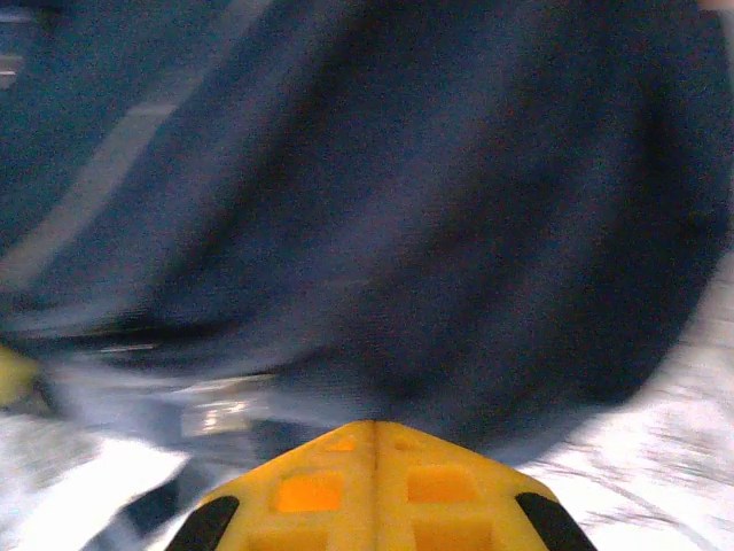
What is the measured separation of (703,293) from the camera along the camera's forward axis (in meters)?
0.183

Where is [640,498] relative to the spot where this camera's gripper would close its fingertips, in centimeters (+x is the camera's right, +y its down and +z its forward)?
(11.0, 5.6, 8.8)

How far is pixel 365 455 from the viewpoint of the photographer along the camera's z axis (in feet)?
0.247

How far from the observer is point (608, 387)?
183mm

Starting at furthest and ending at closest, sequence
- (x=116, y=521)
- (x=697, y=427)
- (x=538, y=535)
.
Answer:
(x=116, y=521)
(x=697, y=427)
(x=538, y=535)

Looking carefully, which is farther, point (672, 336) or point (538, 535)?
point (672, 336)

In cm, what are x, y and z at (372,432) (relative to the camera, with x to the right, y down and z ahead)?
(0.0, 2.9, 8.4)

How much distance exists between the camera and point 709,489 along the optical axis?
17.5 cm

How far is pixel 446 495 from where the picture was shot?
0.237 ft

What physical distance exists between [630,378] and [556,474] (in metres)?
0.052

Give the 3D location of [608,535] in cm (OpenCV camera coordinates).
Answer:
(9.8, 10.7, 18.3)

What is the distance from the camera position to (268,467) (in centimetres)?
7.2

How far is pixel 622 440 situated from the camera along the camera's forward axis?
18.7cm

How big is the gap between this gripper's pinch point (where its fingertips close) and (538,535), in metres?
0.044

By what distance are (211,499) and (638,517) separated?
189 millimetres

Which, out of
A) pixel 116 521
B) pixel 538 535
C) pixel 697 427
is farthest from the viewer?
pixel 116 521

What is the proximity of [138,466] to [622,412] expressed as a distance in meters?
0.258

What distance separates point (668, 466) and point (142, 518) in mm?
265

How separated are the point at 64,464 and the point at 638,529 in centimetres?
31.4

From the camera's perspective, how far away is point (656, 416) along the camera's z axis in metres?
0.185

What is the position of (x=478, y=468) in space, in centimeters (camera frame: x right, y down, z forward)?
(1.7, 3.1, 7.0)

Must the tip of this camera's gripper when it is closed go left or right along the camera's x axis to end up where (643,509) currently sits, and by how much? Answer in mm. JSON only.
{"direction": "right", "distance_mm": 110}

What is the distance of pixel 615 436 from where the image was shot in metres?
0.188

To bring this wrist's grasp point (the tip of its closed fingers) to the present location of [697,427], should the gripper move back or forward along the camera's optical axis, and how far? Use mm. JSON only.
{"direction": "forward", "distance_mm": 86}

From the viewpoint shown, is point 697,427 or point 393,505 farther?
point 697,427

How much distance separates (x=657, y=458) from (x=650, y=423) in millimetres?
14

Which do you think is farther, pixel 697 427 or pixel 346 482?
pixel 697 427
